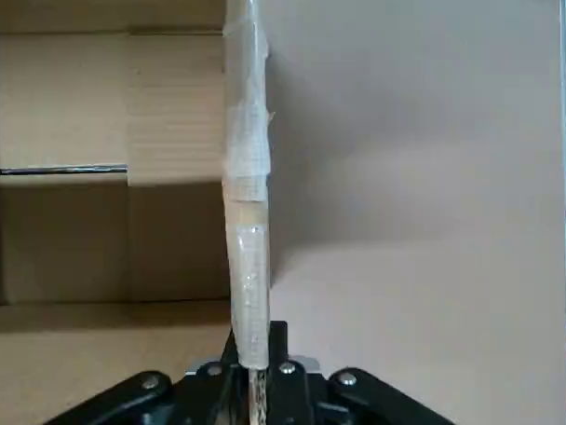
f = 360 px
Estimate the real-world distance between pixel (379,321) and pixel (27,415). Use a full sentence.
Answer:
A straight line from pixel (379,321) to pixel (27,415) would be 29.1 cm long.
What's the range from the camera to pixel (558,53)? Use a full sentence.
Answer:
Relative to the camera, pixel (558,53) sits at a depth of 31.8 cm.
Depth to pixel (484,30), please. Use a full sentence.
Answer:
Pixel (484,30) sits 31.4 cm from the camera.
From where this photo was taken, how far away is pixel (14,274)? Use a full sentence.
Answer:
The photo places pixel (14,274) at a depth of 30.1 cm.
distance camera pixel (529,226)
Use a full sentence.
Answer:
The distance from the camera to pixel (529,226) is 32.2 cm.
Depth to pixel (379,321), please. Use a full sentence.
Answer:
The camera sees pixel (379,321) at a depth of 31.7 cm.
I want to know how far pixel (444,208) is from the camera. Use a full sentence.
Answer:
The depth at pixel (444,208) is 31.7 cm.
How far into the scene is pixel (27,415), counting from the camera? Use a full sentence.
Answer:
From the look of it, pixel (27,415) is 27.7 cm from the camera.
